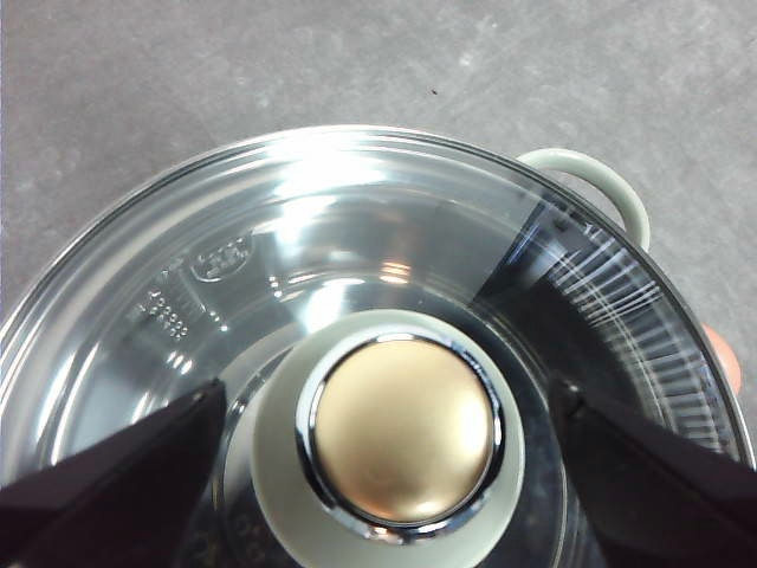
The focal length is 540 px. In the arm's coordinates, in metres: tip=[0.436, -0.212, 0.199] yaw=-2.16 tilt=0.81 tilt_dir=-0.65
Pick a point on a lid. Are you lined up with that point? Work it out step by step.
Lid: pixel (285, 233)
Spot straight below the gripper: (387, 393)
Gap right in the image ≈ -0.036 m
Gap up in the image ≈ 0.079 m
Image right, in the arm's axes = (cos(yaw), sin(yaw)) = (cos(-2.16), sin(-2.16)) = (-0.556, -0.831)
Image up, in the arm's axes = (-sin(yaw), cos(yaw)) = (0.831, -0.556)
Move = gap right × image right + gap up × image up = -0.036 × (-0.556, -0.831) + 0.079 × (0.831, -0.556) = (0.086, -0.014) m
Goal = tip + move = (0.436, -0.212) + (0.086, -0.014) = (0.522, -0.226) m
Length of the move = √(0.086² + (-0.014)²) = 0.087 m
Lined up (within 0.02 m)? 0.087 ≥ 0.02, so no
